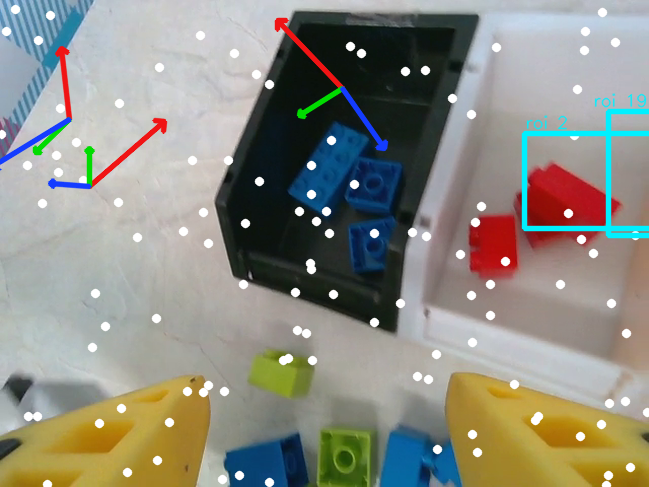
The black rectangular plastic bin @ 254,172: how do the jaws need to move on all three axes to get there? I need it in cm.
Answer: 4.5 cm left, 0.1 cm up, 18.3 cm forward
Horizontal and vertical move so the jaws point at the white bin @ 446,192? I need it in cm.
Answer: 6.1 cm right, 0.9 cm up
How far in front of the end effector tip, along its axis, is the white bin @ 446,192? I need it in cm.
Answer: 12.2 cm
